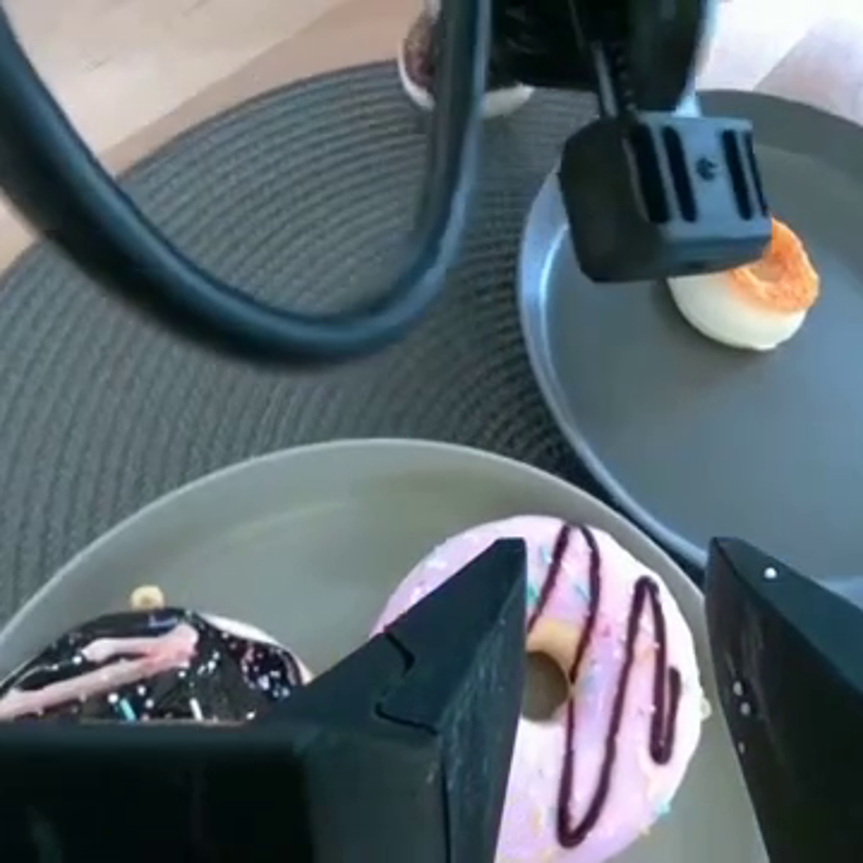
Hand cam up/down from the gripper's centerline for the pink-iced donut seen at (583, 698): Down
depth reading for the pink-iced donut seen at (583, 698): 18.7 cm
gripper lateral delta to the dark sprinkled donut seen at (118, 672): 9.7 cm left
fingers-to-dark sprinkled donut seen at (118, 672) vertical offset, tool frame: 4.6 cm down
